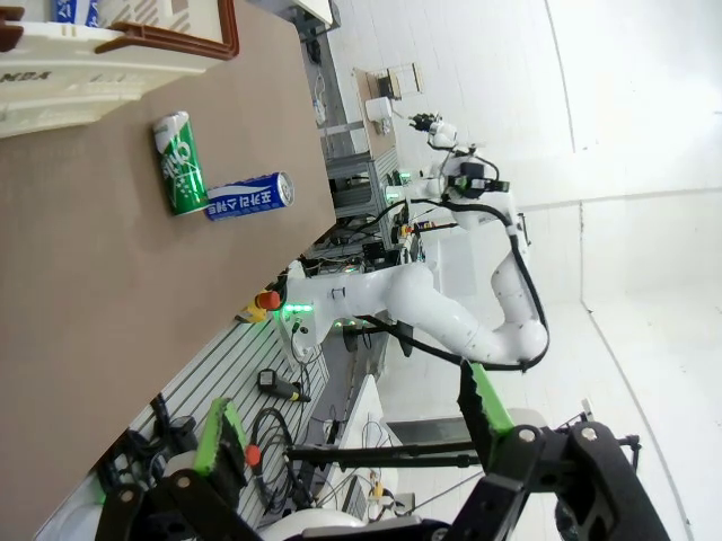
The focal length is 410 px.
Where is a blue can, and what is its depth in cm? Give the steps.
Pixel: (266, 192)
Edge pixels: (246, 180), (252, 214)
Apparent size = sqrt((252 - 246)**2 + (214 - 180)**2) = 35 px
True size ~ 5.0 cm
Distance from the camera = focal length * true size / apparent size = 410 * 5.0 / 35 = 58.6 cm
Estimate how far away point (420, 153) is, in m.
4.021
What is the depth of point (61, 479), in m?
0.283
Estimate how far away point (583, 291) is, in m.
4.056
